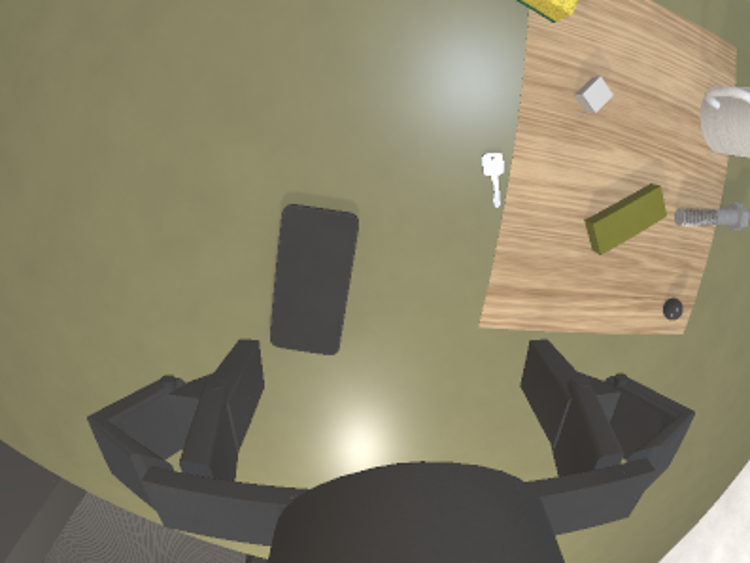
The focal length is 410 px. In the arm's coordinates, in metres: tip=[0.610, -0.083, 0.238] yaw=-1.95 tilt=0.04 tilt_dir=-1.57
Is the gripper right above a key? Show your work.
Key: pixel (494, 172)
Spot straight below the gripper: (371, 222)
Error right in the image ≈ 0.112 m
Error up in the image ≈ 0.048 m
Image right, in the arm's axes = (cos(yaw), sin(yaw)) = (cos(-1.95), sin(-1.95)) = (-0.370, -0.929)
Image up, in the arm's axes = (-sin(yaw), cos(yaw)) = (0.929, -0.370)
Move = error right × image right + error up × image up = 0.112 × (-0.370, -0.929) + 0.048 × (0.929, -0.370) = (0.003, -0.122) m
Target = tip + move = (0.610, -0.083) + (0.003, -0.122) = (0.613, -0.205) m
Distance to move = √(0.003² + (-0.122)²) = 0.122 m
Lined up (within 0.02 m)? 0.122 ≥ 0.02, so no
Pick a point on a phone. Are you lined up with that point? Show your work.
Phone: pixel (312, 278)
Spot straight below the gripper: (371, 222)
Error right in the image ≈ -0.054 m
Error up in the image ≈ -0.051 m
Image right, in the arm's axes = (cos(yaw), sin(yaw)) = (cos(-1.95), sin(-1.95)) = (-0.370, -0.929)
Image up, in the arm's axes = (-sin(yaw), cos(yaw)) = (0.929, -0.370)
Move = error right × image right + error up × image up = -0.054 × (-0.370, -0.929) + (-0.051) × (0.929, -0.370) = (-0.027, 0.069) m
Target = tip + move = (0.610, -0.083) + (-0.027, 0.069) = (0.583, -0.014) m
Distance to move = √((-0.027)² + 0.069²) = 0.074 m
Lined up (within 0.02 m)? 0.074 ≥ 0.02, so no
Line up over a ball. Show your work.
Ball: pixel (673, 308)
Spot straight below the gripper: (371, 222)
Error right in the image ≈ 0.357 m
Error up in the image ≈ -0.093 m
Image right, in the arm's axes = (cos(yaw), sin(yaw)) = (cos(-1.95), sin(-1.95)) = (-0.370, -0.929)
Image up, in the arm's axes = (-sin(yaw), cos(yaw)) = (0.929, -0.370)
Move = error right × image right + error up × image up = 0.357 × (-0.370, -0.929) + (-0.093) × (0.929, -0.370) = (-0.218, -0.297) m
Target = tip + move = (0.610, -0.083) + (-0.218, -0.297) = (0.392, -0.380) m
Distance to move = √((-0.218)² + (-0.297)²) = 0.368 m
Lined up before the move (within 0.02 m)? 0.368 ≥ 0.02, so no
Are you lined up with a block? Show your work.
Block: pixel (594, 95)
Spot straight below the gripper: (371, 222)
Error right in the image ≈ 0.209 m
Error up in the image ≈ 0.129 m
Image right, in the arm's axes = (cos(yaw), sin(yaw)) = (cos(-1.95), sin(-1.95)) = (-0.370, -0.929)
Image up, in the arm's axes = (-sin(yaw), cos(yaw)) = (0.929, -0.370)
Move = error right × image right + error up × image up = 0.209 × (-0.370, -0.929) + 0.129 × (0.929, -0.370) = (0.043, -0.242) m
Target = tip + move = (0.610, -0.083) + (0.043, -0.242) = (0.653, -0.325) m
Distance to move = √(0.043² + (-0.242)²) = 0.246 m
Lined up (within 0.02 m)? 0.246 ≥ 0.02, so no
